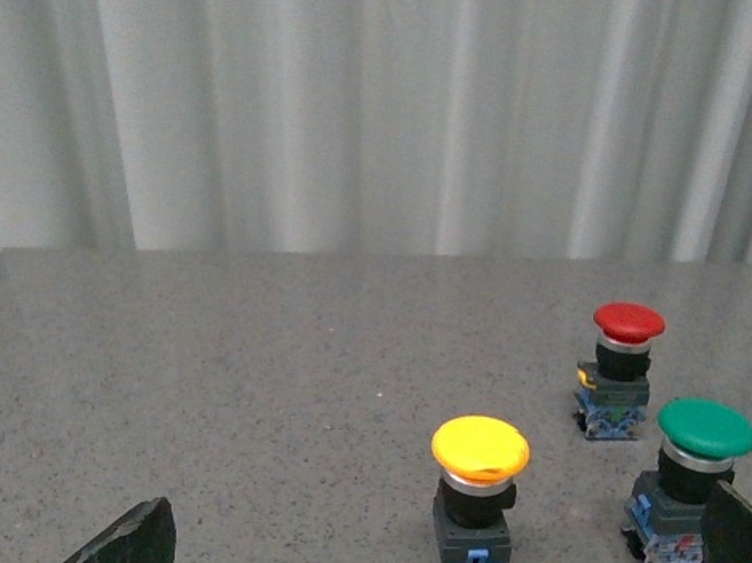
- Relative to the gripper, how far over to the left or right is the yellow button at x=480, y=449, in inches? Format: JSON Positive means right.
- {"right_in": 1.3}
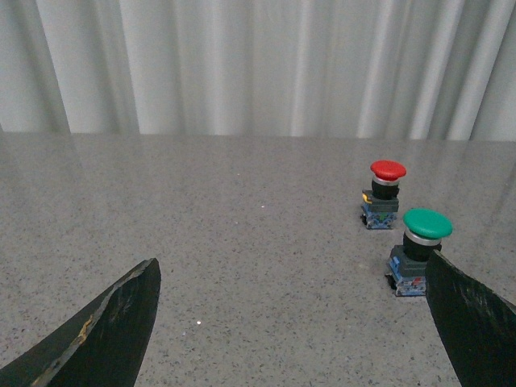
- Relative to the gripper, how far over to the left or right is the red button at x=386, y=194, in inches? Format: JSON Use signs: + is right.
- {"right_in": 5.3}
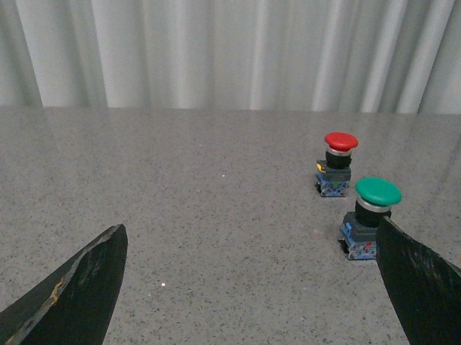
- Relative to the gripper, how far over to the left or right is the green-capped button at x=371, y=217, in inches? Format: JSON Positive means right.
- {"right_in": 5.0}
